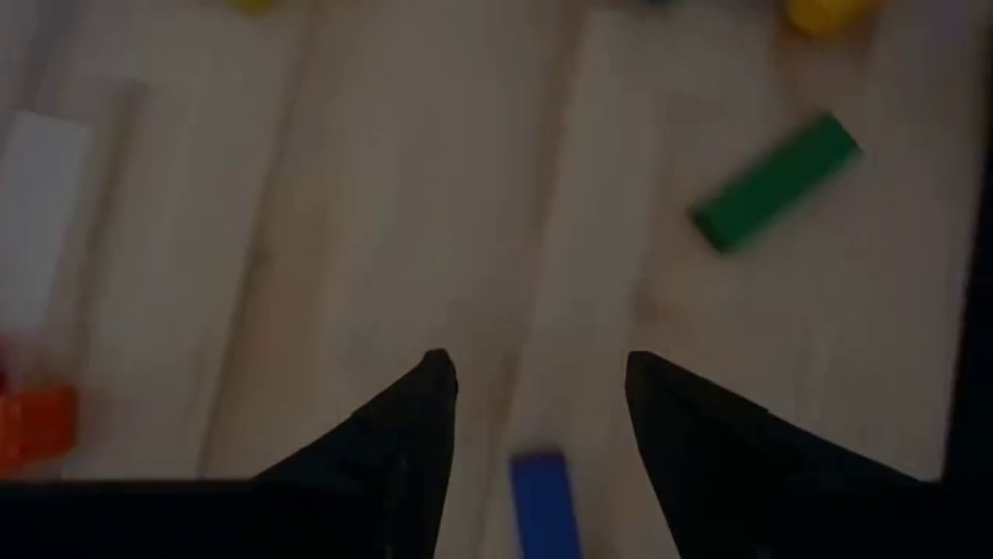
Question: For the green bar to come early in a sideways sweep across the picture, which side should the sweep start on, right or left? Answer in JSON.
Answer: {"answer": "right"}

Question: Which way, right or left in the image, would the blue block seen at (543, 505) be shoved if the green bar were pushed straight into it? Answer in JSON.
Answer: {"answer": "left"}

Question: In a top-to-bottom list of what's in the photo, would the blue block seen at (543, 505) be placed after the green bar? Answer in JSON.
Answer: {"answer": "yes"}

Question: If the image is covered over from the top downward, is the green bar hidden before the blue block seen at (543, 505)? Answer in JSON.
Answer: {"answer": "yes"}

